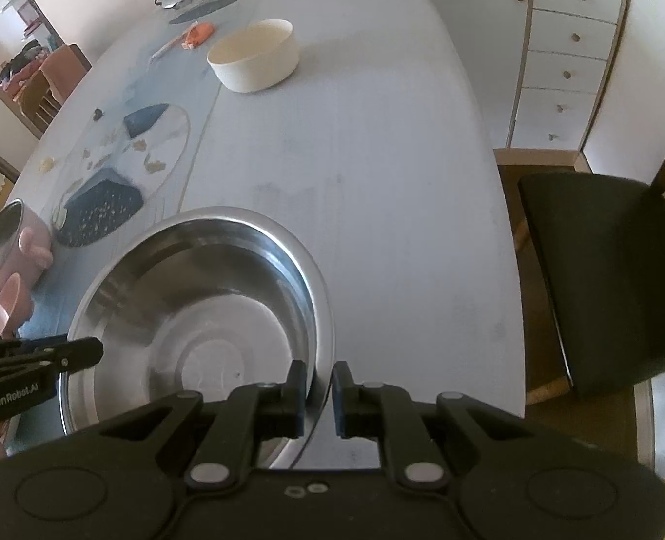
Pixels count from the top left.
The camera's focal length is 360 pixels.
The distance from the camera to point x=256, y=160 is 341 millimeters.
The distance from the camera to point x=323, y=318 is 146 millimeters.
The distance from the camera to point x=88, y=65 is 1013 millimeters.
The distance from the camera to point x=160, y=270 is 195 millimeters.
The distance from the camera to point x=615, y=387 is 435 millimeters.
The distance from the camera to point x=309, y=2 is 517 millimeters.
